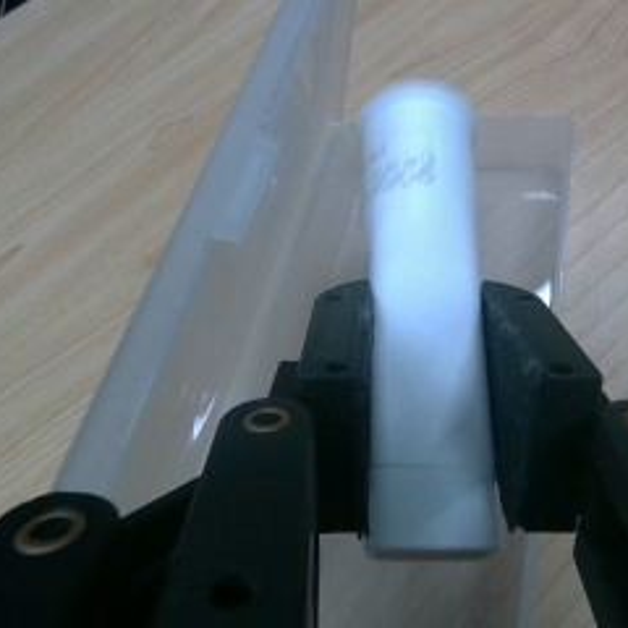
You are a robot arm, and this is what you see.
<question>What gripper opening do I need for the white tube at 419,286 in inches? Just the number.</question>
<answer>0.7</answer>
